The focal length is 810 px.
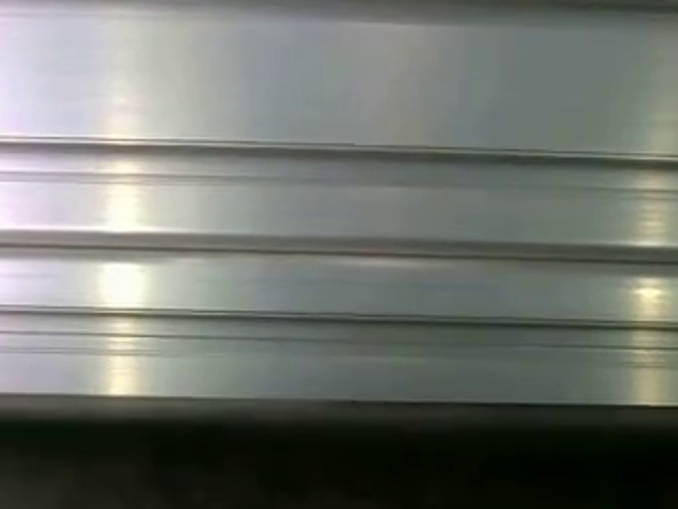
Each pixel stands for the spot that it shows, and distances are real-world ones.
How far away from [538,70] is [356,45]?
0.045m

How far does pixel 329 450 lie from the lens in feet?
0.524

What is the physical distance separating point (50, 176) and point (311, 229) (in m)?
0.066

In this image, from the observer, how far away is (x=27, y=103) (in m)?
0.204

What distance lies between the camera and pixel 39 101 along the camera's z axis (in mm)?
204

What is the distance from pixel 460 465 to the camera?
159mm

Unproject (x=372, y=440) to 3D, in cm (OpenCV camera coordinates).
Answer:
(0.7, 3.8, 16.0)

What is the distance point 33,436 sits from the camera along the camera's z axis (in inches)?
6.34

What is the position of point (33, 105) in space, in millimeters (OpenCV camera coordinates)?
(-75, -36, 204)

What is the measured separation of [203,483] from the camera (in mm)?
159

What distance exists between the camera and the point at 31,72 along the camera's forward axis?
0.670 ft

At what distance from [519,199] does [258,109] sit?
6.7 cm

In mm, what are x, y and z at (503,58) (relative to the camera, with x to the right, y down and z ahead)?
(40, -47, 202)

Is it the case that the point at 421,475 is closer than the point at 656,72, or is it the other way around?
the point at 421,475

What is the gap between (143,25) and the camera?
20.4 centimetres

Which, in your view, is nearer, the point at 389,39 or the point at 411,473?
the point at 411,473

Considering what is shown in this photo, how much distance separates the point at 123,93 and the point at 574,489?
14.0 cm

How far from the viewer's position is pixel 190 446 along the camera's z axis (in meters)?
0.160

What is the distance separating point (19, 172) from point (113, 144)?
2.4 centimetres
